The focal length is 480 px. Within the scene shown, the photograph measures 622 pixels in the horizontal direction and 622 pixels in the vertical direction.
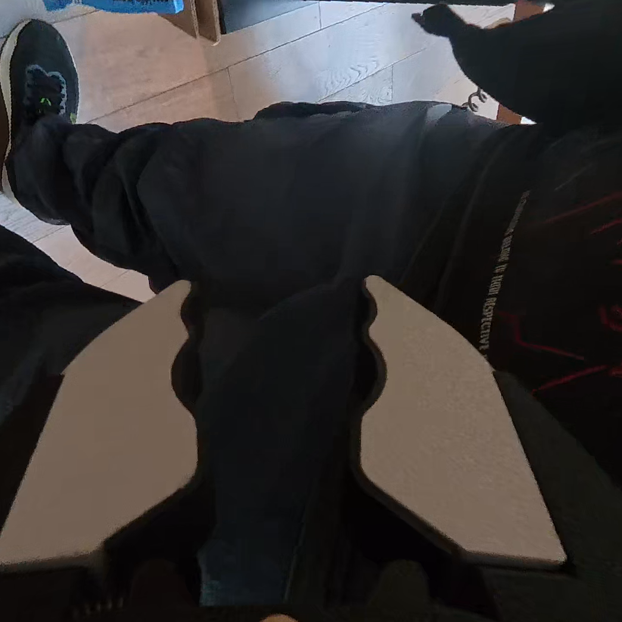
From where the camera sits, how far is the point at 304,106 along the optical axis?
494 mm

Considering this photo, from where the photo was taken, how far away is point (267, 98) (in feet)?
3.920

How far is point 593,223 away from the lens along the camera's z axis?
0.204 metres

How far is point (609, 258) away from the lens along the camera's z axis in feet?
0.626

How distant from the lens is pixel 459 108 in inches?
14.51

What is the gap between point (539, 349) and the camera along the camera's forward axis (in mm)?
186

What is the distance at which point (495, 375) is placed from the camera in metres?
0.094

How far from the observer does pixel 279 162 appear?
373mm

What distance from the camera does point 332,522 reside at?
18.0 centimetres
